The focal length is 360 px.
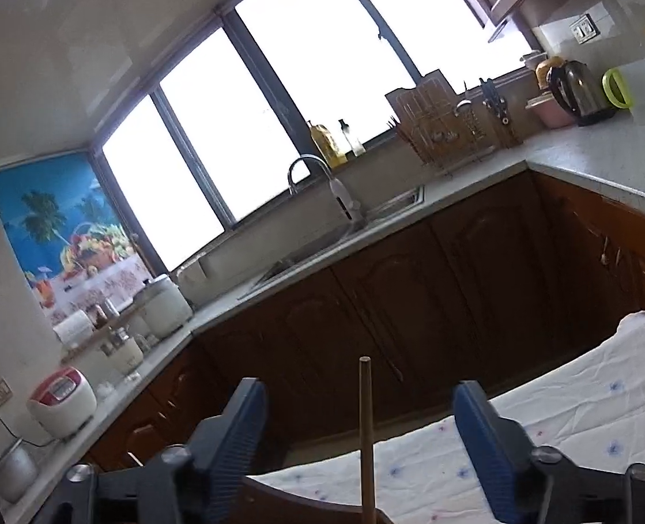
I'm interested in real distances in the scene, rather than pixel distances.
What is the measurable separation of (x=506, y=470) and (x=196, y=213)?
7.318ft

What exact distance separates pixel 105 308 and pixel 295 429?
1204 millimetres

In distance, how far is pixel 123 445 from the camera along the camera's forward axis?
93.0cm

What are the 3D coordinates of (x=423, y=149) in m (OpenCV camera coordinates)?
(0.391, -0.452, 1.314)

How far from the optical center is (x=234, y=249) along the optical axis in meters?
1.93

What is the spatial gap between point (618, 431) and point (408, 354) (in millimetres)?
1036

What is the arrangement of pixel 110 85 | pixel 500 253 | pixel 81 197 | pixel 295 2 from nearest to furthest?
pixel 500 253 < pixel 295 2 < pixel 110 85 < pixel 81 197

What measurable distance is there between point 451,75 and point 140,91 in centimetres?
185.4

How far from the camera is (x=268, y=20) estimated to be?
5.304 ft

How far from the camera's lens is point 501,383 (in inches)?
45.43

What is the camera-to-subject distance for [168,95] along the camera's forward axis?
191.4 centimetres

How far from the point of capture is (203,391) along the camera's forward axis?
134.2 centimetres

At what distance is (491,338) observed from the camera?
1110 millimetres

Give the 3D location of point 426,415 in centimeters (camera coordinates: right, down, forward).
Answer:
(40.5, 60.4, 126.8)

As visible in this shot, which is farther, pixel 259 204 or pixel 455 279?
pixel 259 204

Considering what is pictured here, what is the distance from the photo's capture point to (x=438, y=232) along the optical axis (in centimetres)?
104.0

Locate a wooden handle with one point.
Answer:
(366, 444)

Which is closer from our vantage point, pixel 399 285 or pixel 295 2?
pixel 399 285
